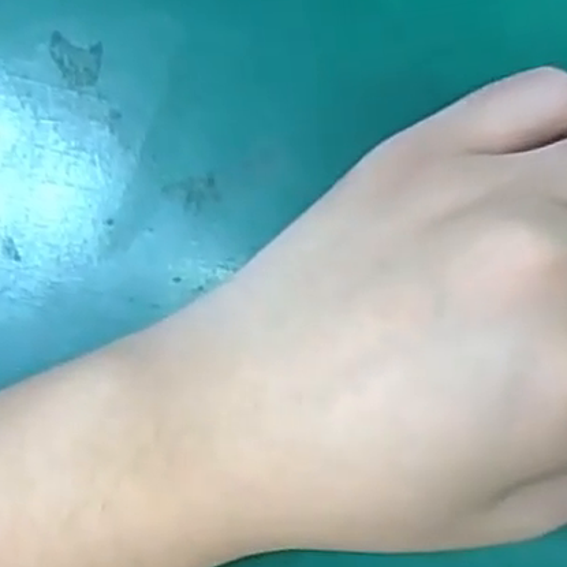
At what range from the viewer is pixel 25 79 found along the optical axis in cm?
26.1

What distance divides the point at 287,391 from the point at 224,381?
0.048 feet

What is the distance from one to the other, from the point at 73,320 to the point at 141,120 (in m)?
0.059

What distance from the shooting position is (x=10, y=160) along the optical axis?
262 millimetres

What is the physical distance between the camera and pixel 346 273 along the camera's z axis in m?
0.198

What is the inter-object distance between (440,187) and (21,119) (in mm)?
128

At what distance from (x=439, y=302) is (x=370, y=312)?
14mm

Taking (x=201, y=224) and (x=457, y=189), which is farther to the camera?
(x=201, y=224)

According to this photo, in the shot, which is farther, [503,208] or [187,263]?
[187,263]

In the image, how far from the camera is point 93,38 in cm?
26.1

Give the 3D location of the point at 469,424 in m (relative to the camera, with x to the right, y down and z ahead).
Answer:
(0.035, 0.027, 0.179)

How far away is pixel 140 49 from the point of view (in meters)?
0.259

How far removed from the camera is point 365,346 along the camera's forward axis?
0.613ft

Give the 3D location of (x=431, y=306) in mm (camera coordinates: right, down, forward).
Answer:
(29, 5, 183)

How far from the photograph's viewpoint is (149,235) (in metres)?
0.258

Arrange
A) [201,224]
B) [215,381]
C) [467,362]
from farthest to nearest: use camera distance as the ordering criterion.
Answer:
[201,224] > [215,381] > [467,362]

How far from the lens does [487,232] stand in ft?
0.611

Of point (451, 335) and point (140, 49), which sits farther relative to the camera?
point (140, 49)

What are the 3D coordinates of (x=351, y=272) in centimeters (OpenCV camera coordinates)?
(1.4, -0.2, 19.7)

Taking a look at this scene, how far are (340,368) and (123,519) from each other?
0.191ft

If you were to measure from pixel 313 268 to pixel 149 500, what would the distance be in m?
0.062

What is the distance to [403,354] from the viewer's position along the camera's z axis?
18.3cm

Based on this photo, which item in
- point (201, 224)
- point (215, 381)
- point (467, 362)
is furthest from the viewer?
point (201, 224)
